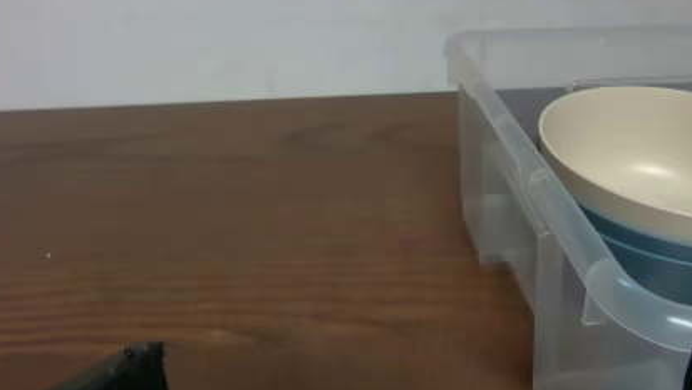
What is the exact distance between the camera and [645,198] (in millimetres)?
351

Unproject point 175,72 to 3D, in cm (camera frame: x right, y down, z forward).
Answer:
(-18.2, -13.3, 61.1)

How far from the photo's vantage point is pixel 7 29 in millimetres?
585

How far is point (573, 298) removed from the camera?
0.189 metres

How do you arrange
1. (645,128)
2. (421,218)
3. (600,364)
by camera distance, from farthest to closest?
(421,218) > (645,128) > (600,364)

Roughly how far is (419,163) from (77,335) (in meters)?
0.290

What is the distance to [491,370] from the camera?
0.975 feet

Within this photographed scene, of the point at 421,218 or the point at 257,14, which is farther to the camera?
the point at 257,14

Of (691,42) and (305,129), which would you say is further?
(305,129)

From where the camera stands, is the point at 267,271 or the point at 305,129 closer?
the point at 267,271

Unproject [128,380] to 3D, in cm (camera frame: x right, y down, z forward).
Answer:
(-3.5, 3.0, 9.5)

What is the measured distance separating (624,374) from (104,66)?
23.03 inches

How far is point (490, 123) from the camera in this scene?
0.858 ft

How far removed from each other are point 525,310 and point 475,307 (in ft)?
0.104

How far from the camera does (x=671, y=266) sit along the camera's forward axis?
0.819ft

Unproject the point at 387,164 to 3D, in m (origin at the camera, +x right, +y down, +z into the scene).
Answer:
(0.039, -0.027, 0.491)

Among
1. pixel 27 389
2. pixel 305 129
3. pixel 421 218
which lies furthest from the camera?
pixel 305 129

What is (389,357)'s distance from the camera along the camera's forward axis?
31.1 centimetres

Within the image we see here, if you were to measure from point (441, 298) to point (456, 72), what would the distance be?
143 mm

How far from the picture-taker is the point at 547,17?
1.893 feet

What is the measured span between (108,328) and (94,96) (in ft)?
1.177

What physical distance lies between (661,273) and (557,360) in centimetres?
7.2

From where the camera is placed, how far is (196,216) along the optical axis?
1.438 ft
